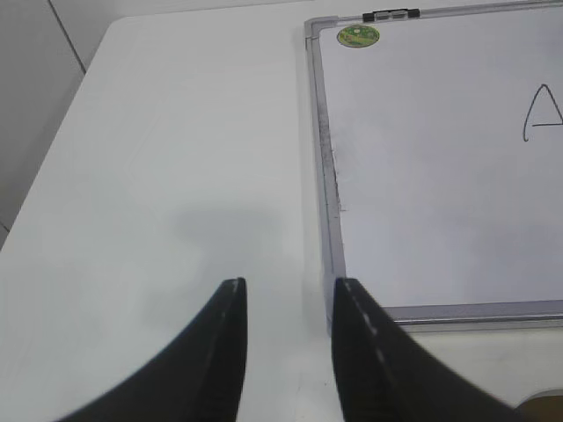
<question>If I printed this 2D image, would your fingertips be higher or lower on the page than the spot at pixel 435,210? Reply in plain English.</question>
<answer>In the 2D image, the fingertips appear lower than the spot at pixel 435,210.</answer>
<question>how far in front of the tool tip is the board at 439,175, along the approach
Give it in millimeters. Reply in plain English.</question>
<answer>The board at 439,175 is 300 mm ahead.</answer>
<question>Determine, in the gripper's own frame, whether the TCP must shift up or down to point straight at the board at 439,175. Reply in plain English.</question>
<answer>Move the gripper down.</answer>
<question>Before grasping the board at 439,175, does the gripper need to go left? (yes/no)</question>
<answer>No.</answer>
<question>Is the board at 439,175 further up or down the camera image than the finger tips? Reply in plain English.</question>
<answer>In the camera image, the board at 439,175 appears further up.</answer>
